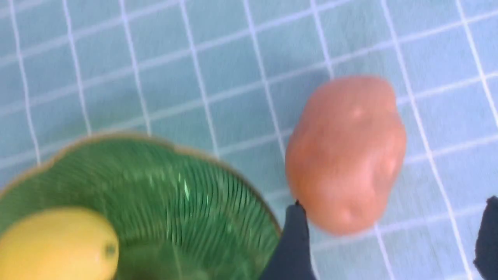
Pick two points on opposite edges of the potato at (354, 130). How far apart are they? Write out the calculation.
Actual span ~ 9.5 cm
Edge pixels: (317, 226), (375, 76)
Span in pixels = sqrt((375 - 317)**2 + (226 - 76)**2) = 161 px
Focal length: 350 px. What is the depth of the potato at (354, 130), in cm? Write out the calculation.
Distance from the camera = focal length * actual span / span in pixels = 350 * 9.5 / 161 = 20.7 cm
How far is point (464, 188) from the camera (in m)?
0.24
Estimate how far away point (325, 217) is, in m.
0.20
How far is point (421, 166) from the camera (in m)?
0.24
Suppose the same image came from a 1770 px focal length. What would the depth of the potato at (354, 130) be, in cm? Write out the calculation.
Distance from the camera = focal length * actual span / span in pixels = 1770 * 9.5 / 161 = 104.4 cm
